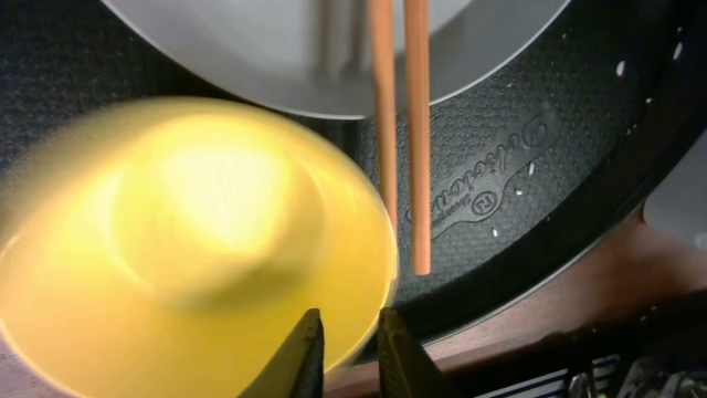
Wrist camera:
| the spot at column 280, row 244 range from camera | 158 mm |
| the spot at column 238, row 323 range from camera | 158 mm |
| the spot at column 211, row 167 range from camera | 133 mm |
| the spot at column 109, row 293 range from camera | 131 mm |
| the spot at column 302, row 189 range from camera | 145 mm |
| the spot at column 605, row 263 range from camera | 247 mm |
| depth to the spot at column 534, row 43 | 155 mm |
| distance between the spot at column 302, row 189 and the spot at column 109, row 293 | 80 mm |
